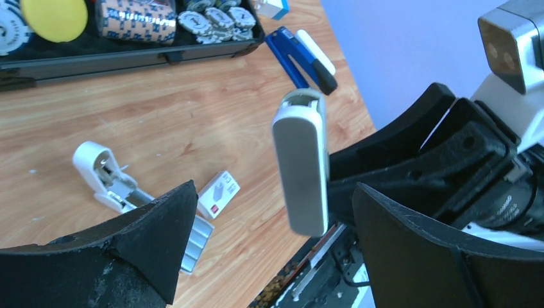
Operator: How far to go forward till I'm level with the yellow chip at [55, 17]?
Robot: About 15.5 cm
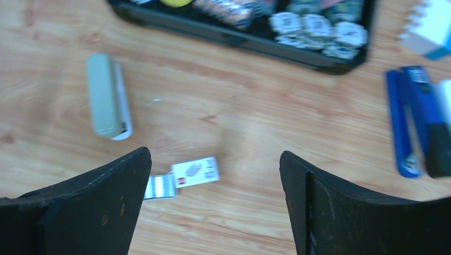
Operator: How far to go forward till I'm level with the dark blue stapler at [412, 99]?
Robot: About 13.1 cm
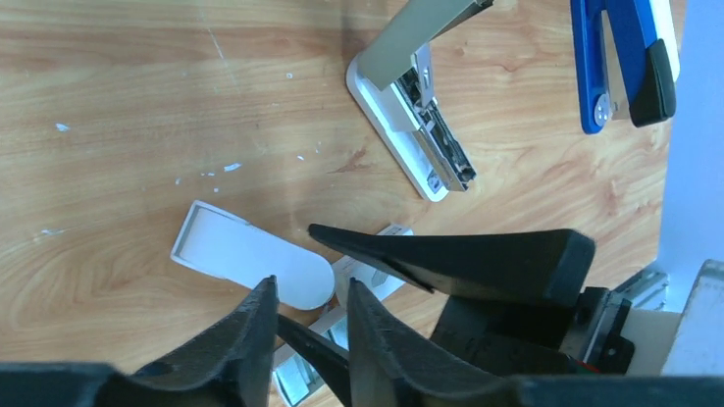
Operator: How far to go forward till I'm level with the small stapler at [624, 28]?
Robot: About 25.4 cm
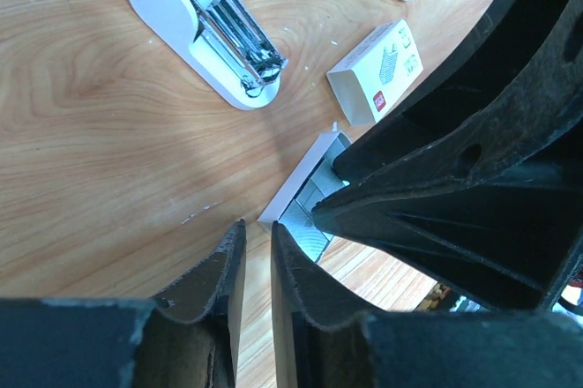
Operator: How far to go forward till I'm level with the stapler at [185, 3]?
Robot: About 3.5 cm
